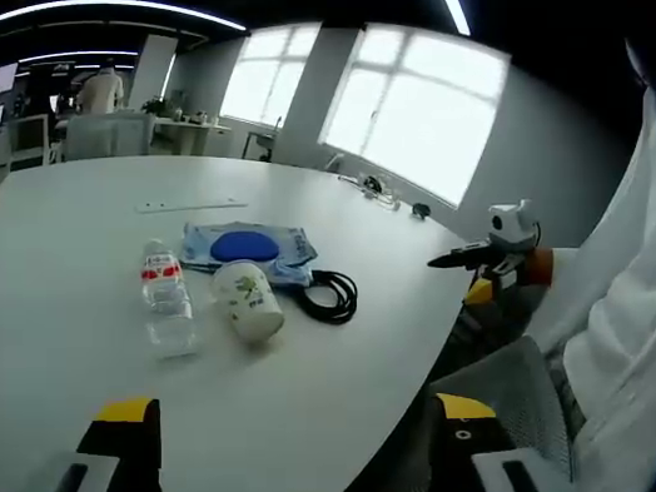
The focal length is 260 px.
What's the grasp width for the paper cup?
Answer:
Roughly 5.5cm.
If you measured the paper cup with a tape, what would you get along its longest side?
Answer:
Roughly 9.9cm.
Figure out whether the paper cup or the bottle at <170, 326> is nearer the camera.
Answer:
The bottle.
